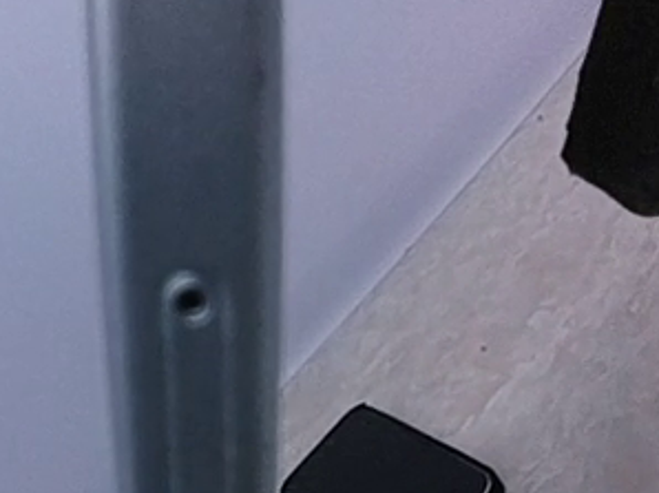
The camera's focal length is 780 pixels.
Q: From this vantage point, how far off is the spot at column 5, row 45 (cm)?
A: 54.1 cm
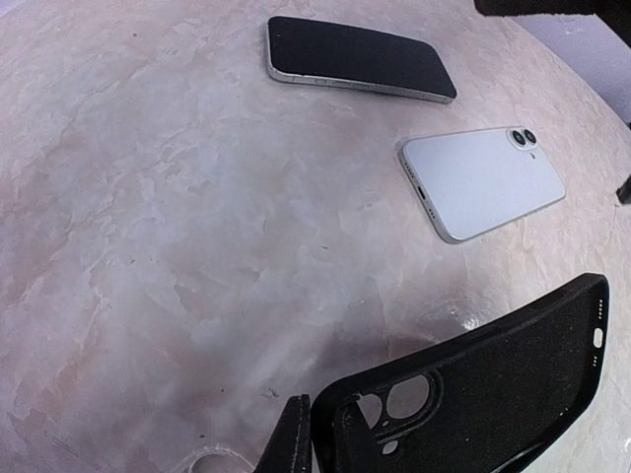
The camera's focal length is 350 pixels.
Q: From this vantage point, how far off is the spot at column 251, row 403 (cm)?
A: 13.6 cm
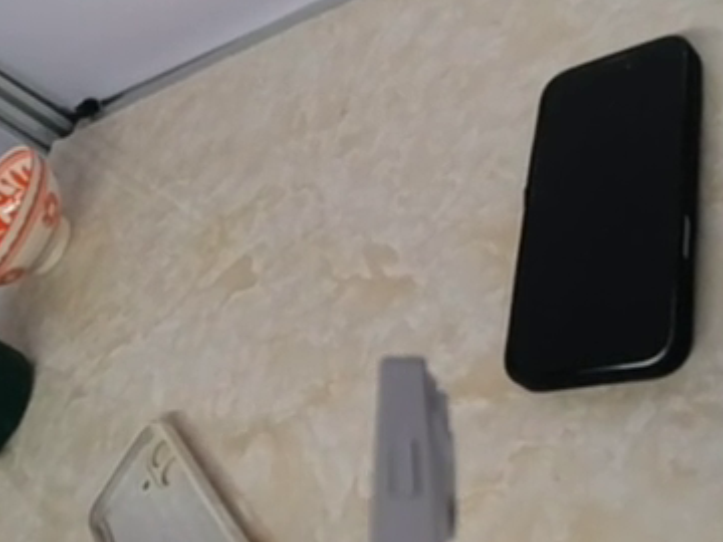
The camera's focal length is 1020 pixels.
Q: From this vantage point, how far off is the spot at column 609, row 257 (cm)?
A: 38.0 cm
